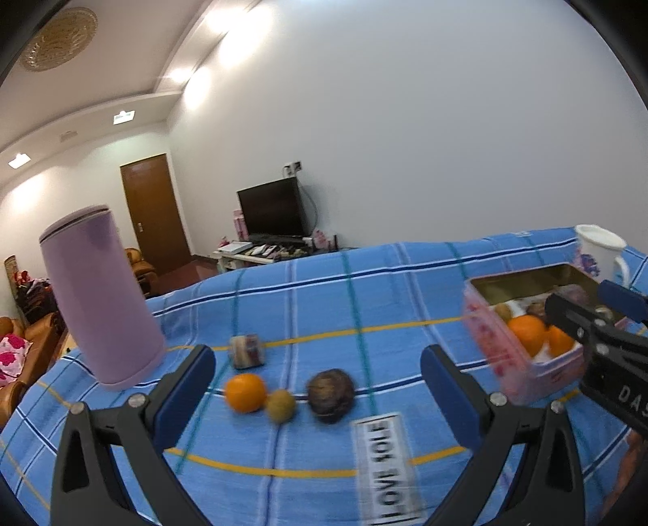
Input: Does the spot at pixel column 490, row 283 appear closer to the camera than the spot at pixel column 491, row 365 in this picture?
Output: no
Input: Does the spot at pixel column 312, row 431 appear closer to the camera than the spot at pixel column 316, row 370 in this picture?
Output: yes
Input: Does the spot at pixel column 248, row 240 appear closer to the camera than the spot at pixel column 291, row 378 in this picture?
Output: no
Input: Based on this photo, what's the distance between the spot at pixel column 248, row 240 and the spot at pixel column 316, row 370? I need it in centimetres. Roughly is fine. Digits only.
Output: 225
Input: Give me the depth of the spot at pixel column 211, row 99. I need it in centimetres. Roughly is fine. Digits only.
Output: 213
